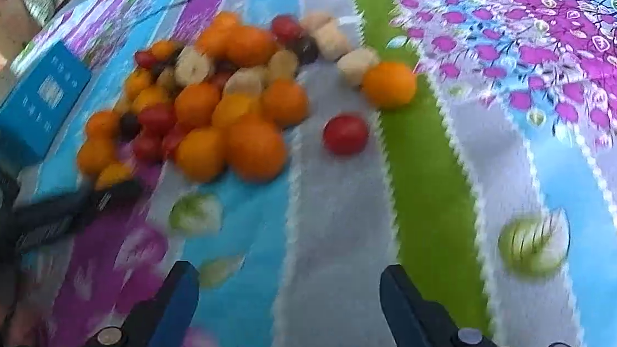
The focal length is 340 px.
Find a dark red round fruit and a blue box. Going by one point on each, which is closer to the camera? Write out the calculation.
Dark red round fruit: pixel (346, 134), depth ≈ 20.6 cm
Blue box: pixel (26, 123), depth ≈ 32.0 cm
Compare the depths: 20.6 < 32.0
Closer: dark red round fruit
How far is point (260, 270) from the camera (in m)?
0.185
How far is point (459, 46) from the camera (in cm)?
24.4
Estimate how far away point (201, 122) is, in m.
0.264
